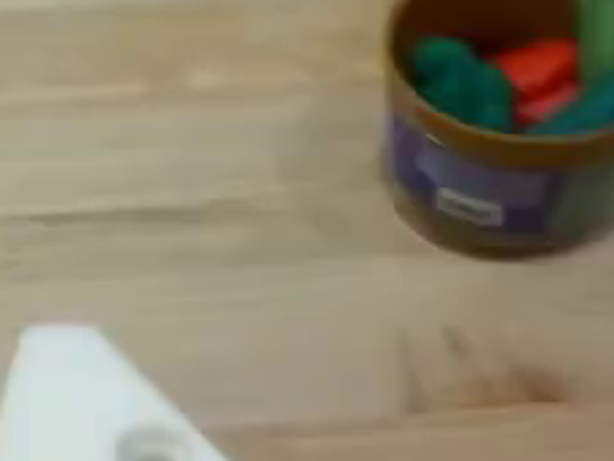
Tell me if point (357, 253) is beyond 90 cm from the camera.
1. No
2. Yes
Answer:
1.
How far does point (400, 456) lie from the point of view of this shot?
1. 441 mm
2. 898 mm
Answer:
1.
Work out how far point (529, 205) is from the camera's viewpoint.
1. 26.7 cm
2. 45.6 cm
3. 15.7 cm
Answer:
2.
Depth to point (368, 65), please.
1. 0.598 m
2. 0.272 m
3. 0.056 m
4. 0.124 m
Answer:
1.
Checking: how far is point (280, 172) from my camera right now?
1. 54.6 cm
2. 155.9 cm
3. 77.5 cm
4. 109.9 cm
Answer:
1.
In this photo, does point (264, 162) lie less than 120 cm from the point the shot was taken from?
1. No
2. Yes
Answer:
2.
